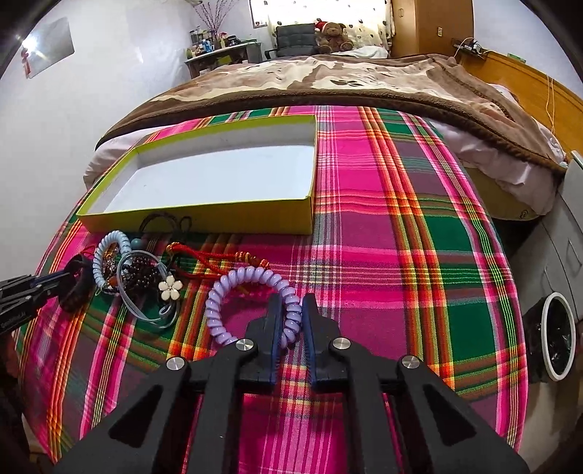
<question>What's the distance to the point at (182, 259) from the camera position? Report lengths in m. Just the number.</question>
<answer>0.158</answer>
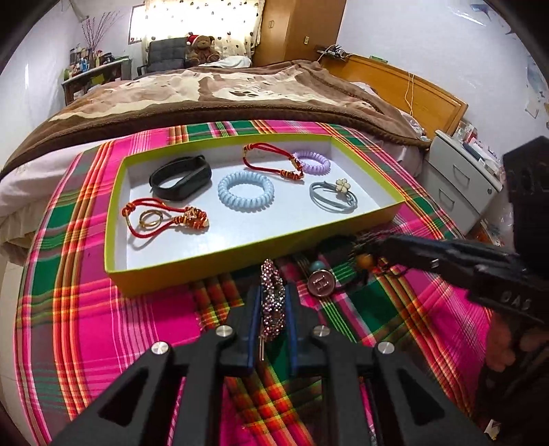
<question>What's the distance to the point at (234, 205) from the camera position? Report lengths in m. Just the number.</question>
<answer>0.187</answer>
